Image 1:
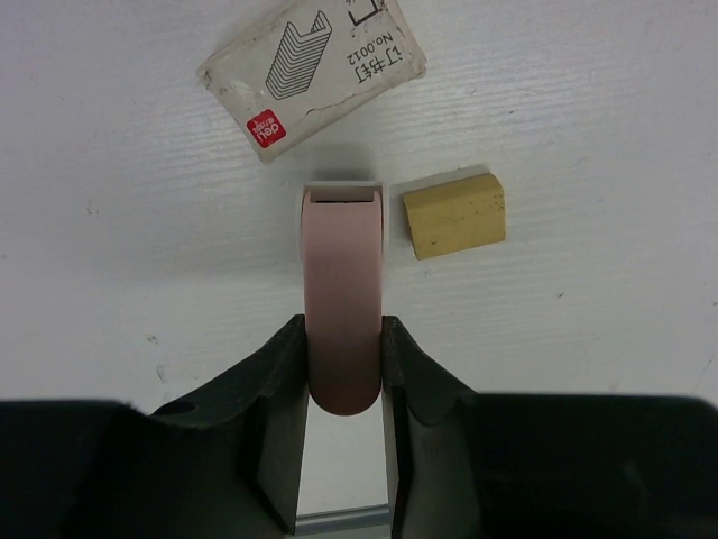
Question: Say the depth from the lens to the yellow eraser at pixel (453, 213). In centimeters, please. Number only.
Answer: 14.4

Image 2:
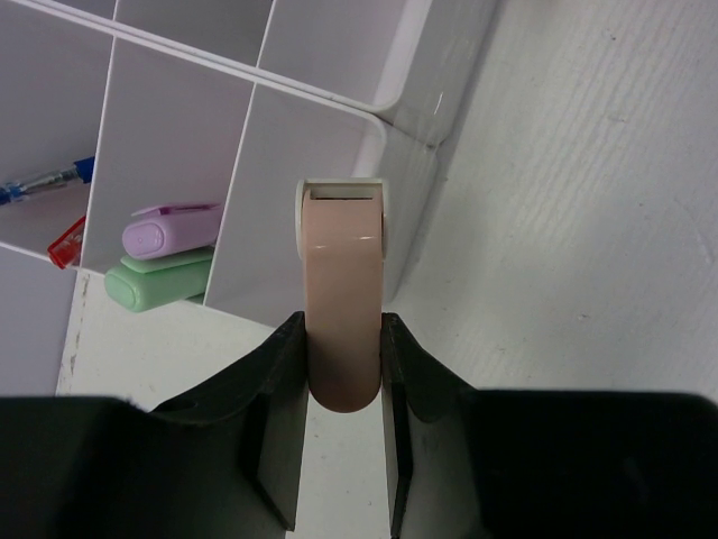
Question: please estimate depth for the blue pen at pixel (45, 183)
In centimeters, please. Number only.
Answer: 19.0

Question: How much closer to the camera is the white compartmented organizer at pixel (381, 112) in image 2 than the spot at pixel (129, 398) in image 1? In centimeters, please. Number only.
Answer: 4.8

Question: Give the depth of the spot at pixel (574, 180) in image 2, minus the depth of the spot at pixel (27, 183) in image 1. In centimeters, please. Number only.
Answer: 5.6

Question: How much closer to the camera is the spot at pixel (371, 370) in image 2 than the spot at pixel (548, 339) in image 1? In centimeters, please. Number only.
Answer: 7.4

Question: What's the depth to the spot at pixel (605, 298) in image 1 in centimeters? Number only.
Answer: 18.9

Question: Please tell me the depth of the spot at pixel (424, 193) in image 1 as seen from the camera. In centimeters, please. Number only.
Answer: 14.8

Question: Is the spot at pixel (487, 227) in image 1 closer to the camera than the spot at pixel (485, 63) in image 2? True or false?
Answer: true

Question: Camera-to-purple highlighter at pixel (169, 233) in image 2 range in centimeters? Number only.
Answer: 15.5

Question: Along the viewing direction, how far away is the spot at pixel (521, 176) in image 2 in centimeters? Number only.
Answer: 20.7

